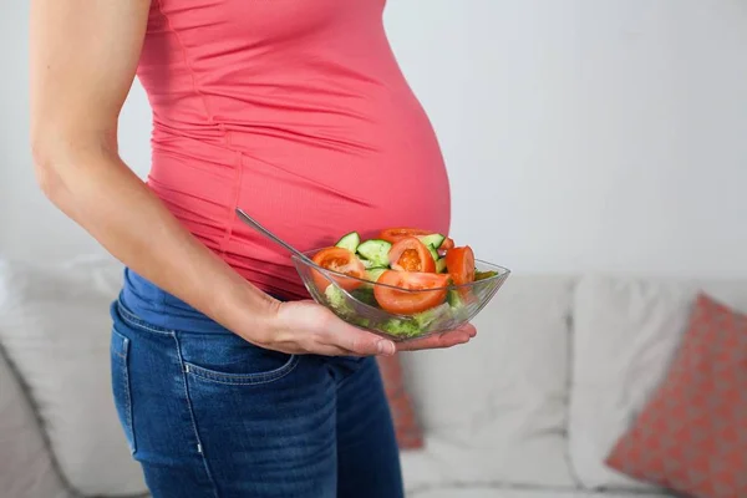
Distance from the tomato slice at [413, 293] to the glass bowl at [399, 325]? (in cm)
~4.8cm

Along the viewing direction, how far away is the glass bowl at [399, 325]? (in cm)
Depth: 129.6cm.

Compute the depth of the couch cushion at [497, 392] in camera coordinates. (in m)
2.680m from the camera.

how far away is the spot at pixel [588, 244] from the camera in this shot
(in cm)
291.9cm.

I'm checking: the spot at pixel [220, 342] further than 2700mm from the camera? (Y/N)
N

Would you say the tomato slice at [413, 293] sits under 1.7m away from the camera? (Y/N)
Y

